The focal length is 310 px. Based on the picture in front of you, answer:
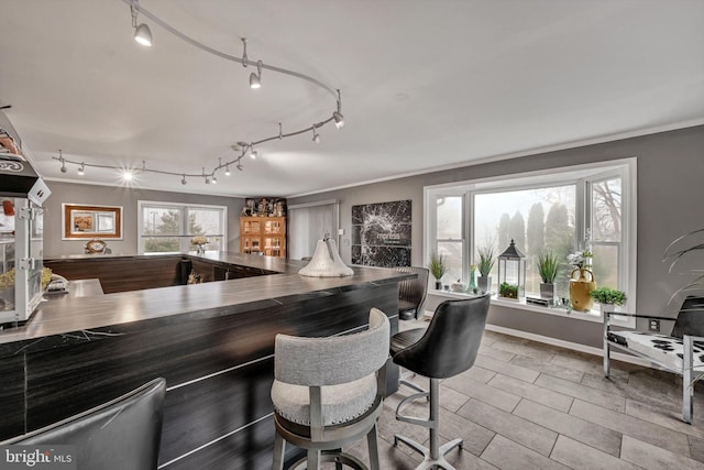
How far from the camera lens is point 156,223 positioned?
6.84m

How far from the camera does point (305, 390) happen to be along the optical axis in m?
1.29

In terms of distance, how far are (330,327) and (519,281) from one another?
11.0 ft

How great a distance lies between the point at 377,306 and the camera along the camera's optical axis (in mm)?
2262

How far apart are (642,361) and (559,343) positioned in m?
0.72

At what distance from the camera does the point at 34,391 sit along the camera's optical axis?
0.96 meters

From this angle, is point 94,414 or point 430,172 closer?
point 94,414

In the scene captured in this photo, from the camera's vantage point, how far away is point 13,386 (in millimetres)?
916

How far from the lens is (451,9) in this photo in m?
1.42

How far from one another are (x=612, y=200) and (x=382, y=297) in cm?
308

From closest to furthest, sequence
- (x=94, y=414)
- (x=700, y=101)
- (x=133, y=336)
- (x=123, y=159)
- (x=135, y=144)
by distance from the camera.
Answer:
(x=94, y=414), (x=133, y=336), (x=700, y=101), (x=135, y=144), (x=123, y=159)

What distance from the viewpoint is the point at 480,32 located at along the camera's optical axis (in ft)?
5.19

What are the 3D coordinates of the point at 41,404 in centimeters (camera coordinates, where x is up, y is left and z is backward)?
(-54, 99, -97)

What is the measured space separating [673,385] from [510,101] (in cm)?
288

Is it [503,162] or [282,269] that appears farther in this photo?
[503,162]

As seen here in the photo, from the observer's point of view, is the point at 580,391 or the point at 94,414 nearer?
the point at 94,414

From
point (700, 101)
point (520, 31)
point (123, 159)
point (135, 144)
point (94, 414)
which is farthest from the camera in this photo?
point (123, 159)

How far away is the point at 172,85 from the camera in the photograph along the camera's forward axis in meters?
2.13

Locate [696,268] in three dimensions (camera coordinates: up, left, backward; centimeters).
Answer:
(-30, -316, -280)

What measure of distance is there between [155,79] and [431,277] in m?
4.27

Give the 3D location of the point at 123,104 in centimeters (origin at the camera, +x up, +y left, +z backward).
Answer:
(103, 180, -241)

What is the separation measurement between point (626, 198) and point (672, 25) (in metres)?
2.19

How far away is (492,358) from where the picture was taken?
131 inches
